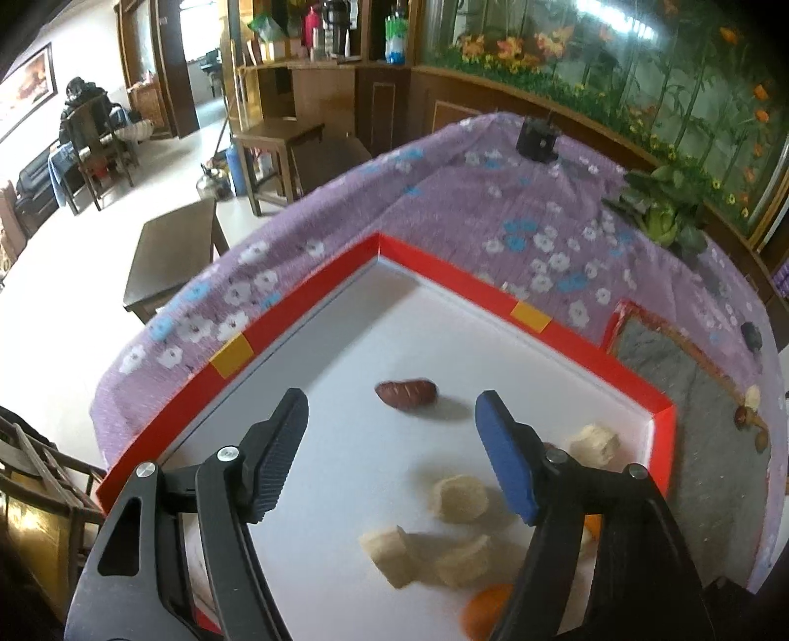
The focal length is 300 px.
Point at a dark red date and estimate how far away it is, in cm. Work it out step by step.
Pixel: (407, 394)
Opposite edges: (379, 397), (438, 393)
Span in the image = √((438 − 379)² + (397 − 393)²) = 59 px
Real span ≈ 3.2 cm
Depth = focal length × real span ÷ span in the image = 300 × 3.2 ÷ 59 = 16.3 cm
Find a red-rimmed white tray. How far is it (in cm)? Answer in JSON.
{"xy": [444, 269], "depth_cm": 20.4}
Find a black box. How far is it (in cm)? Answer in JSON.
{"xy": [538, 143], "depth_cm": 37.3}
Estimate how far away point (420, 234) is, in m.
0.262
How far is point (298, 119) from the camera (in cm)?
132.4
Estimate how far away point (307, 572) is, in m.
0.105
